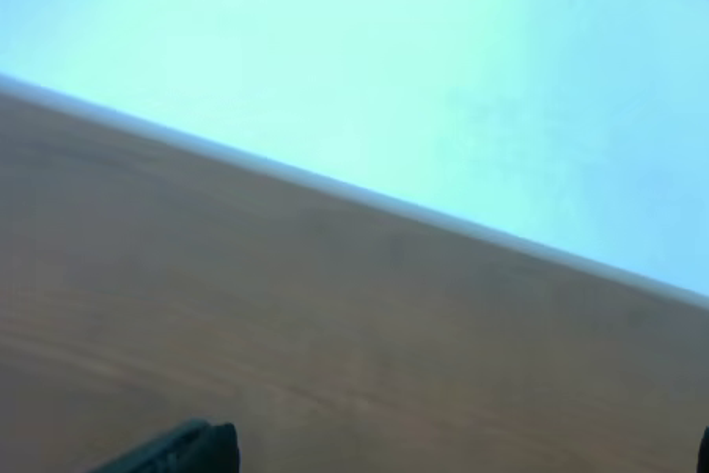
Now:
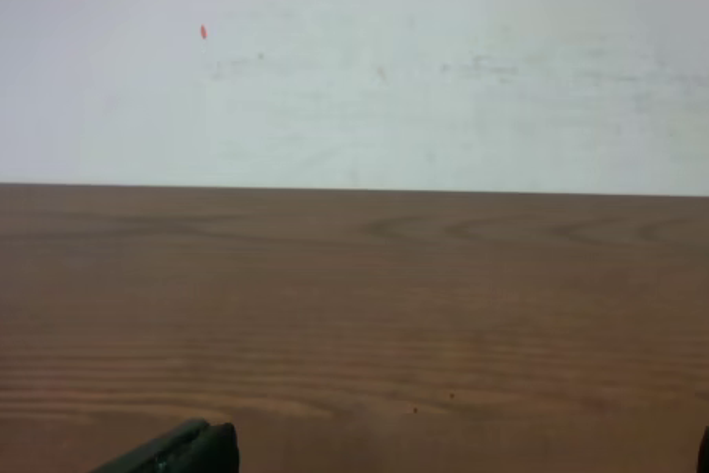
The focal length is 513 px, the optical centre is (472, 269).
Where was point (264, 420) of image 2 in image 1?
[159, 388]
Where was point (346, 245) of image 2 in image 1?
[279, 228]
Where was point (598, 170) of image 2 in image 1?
[531, 220]
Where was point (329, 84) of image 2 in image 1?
[304, 65]
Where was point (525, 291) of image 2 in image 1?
[439, 318]
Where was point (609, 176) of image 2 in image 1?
[539, 229]
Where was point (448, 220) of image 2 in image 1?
[384, 229]
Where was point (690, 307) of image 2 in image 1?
[578, 369]
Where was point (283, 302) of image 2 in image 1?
[203, 270]
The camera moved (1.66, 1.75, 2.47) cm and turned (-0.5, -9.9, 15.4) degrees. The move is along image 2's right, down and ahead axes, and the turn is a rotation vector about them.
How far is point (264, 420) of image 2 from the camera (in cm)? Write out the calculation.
Match in image 1: (159, 388)
Lens distortion: small
Corrected for the turn = (159, 388) rotated by (0.5, 9.9, -15.4) degrees = (307, 436)
Parallax in x = 307 - 264 = 43 px
Pixels from centre = 307 - 472 = -165 px
Depth = (focal length × move right - pixels from centre × move ahead) / parallax = (513 × 1.66 - (-165) × 2.47) / 43 = (851.58 - (-407.55)) / 43 = 1259.13 / 43 = 29.3 cm
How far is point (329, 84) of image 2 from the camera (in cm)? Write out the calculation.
Match in image 1: (304, 65)
Lens distortion: small
Corrected for the turn = (304, 65) rotated by (0.5, 9.9, -15.4) degrees = (351, 108)
Parallax in y = 108 - 84 = 24 px
Pixels from centre = 108 - 269 = -161 px
Depth = (focal length × move down - pixels from centre × move ahead) / parallax = (513 × 1.75 - (-161) × 2.47) / 24 = (897.75 - (-397.67)) / 24 = 1295.42 / 24 = 54.0 cm
